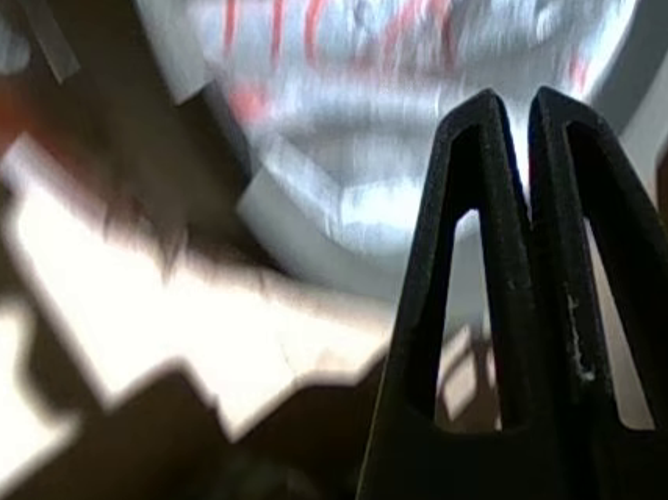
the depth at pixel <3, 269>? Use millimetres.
476 millimetres
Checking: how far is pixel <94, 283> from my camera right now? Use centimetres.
51.3 centimetres
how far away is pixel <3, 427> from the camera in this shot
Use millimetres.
503 millimetres
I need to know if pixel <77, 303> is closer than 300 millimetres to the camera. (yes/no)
No
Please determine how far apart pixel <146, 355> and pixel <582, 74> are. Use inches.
12.8 inches
